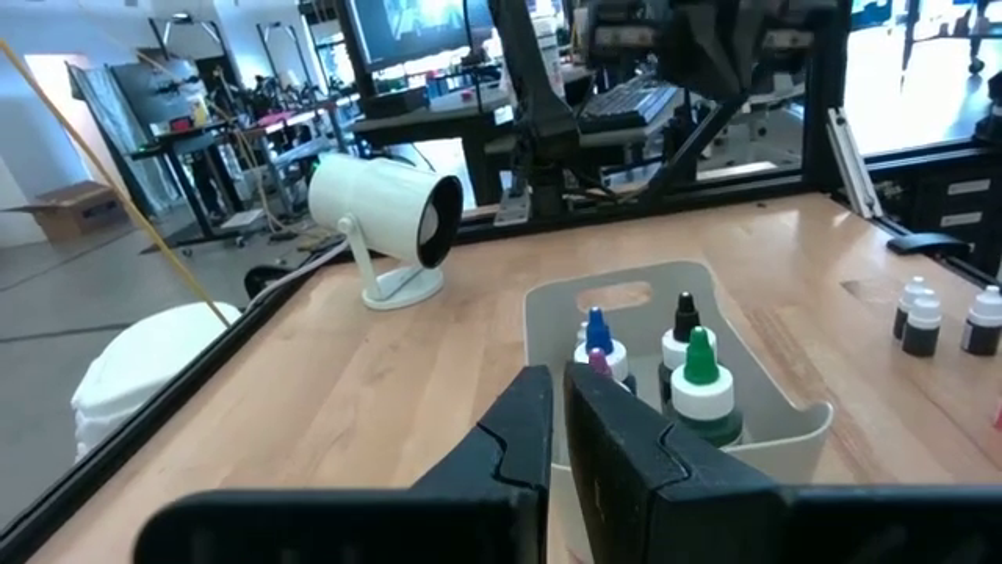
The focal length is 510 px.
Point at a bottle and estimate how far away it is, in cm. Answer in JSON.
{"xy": [708, 412], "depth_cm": 23.6}
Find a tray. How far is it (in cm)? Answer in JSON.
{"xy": [780, 447], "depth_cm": 21.3}
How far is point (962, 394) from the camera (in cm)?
33.3
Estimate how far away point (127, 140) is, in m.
4.11
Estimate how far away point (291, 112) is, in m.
4.28
